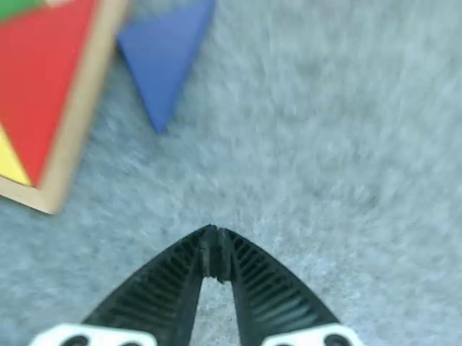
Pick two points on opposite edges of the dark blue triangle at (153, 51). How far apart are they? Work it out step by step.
Physical size ~ 3.3 cm
Edges: (118, 37), (190, 67)
Apparent size = sqrt((190 - 118)**2 + (67 - 37)**2) = 78 px
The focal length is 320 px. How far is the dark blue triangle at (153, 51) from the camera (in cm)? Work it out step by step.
Depth = focal length * physical size / apparent size = 320 * 3.3 / 78 = 13.5 cm
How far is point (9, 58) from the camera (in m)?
0.140
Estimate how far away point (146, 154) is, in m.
0.160
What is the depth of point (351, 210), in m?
0.169
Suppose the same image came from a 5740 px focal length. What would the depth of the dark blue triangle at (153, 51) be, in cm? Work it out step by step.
Depth = focal length * physical size / apparent size = 5740 * 3.3 / 78 = 242.8 cm
